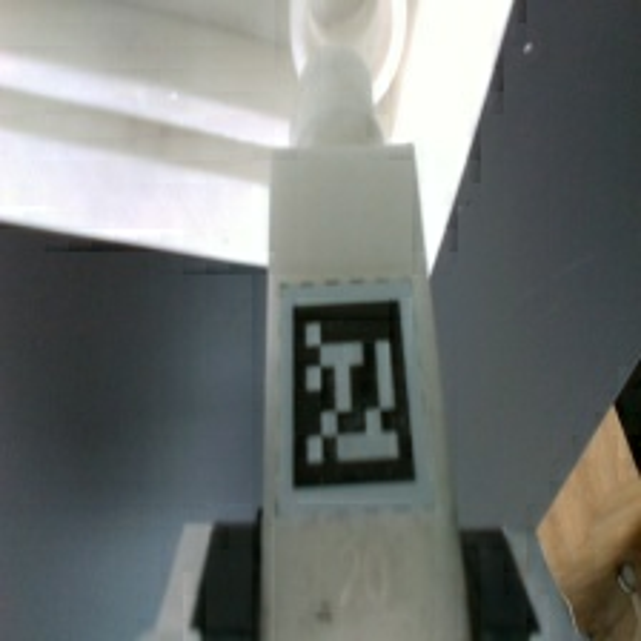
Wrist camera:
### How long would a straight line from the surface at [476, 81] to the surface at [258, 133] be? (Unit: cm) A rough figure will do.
Approximately 7 cm

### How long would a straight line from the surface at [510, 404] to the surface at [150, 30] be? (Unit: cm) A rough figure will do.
Approximately 21 cm

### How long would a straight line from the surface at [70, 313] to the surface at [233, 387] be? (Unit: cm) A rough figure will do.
Approximately 8 cm

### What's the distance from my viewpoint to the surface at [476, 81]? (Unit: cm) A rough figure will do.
Approximately 14 cm

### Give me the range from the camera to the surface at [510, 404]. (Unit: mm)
Approximately 258 mm

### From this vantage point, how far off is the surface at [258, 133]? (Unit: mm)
Approximately 140 mm

